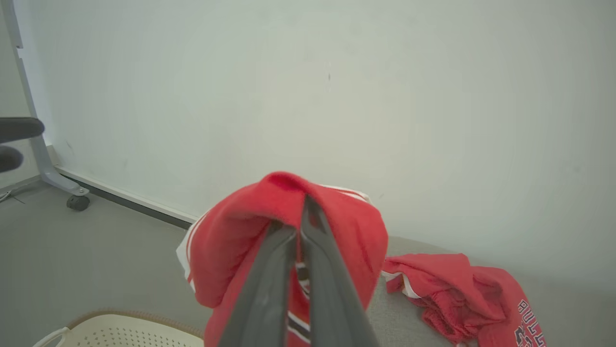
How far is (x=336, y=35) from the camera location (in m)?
0.464

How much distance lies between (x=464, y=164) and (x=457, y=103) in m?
0.132

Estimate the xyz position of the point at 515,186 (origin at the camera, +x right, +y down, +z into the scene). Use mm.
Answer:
(456, -14, 496)

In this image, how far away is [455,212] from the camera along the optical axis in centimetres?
55.4

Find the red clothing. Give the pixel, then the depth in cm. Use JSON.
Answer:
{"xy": [481, 304], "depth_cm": 25.1}

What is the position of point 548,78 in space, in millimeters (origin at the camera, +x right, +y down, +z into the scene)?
(443, -210, 402)

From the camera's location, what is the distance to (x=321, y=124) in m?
0.549

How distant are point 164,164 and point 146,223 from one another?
0.245 meters

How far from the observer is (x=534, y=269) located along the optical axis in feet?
1.838

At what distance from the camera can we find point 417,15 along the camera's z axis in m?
0.414

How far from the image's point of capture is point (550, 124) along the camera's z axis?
430 millimetres

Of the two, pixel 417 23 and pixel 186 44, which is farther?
pixel 186 44

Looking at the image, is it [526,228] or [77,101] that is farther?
[77,101]

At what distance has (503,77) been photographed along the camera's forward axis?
0.421m

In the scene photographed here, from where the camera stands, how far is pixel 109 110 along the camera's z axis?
0.683 metres

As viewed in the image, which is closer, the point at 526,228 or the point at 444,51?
the point at 444,51

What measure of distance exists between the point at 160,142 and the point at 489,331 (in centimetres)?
83.5

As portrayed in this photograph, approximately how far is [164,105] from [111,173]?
37.1 cm
